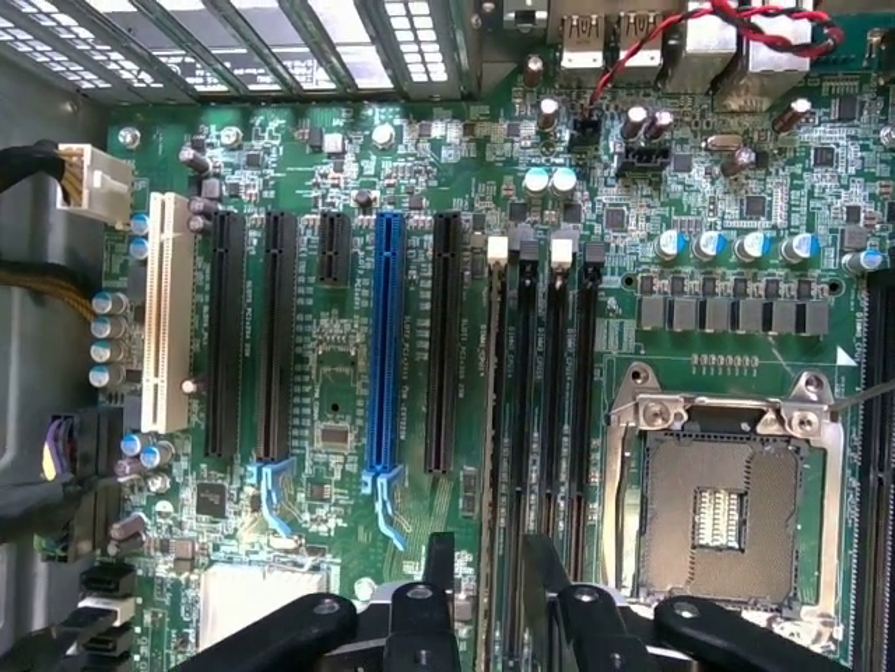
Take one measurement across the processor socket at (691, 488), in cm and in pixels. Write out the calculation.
True size ≈ 7.7 cm
Edges: (606, 485), (842, 496)
Size in pixels = sqrt((842 - 606)^2 + (496 - 485)^2) = 236 px
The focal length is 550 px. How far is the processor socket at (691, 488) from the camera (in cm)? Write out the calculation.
Distance = focal length * true size / size in pixels = 550 * 7.7 / 236 = 17.9 cm
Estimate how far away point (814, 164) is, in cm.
18.2
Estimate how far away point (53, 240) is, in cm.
20.0
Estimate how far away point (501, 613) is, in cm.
19.2
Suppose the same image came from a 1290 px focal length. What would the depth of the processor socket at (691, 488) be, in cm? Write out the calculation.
Distance = focal length * true size / size in pixels = 1290 * 7.7 / 236 = 42.1 cm
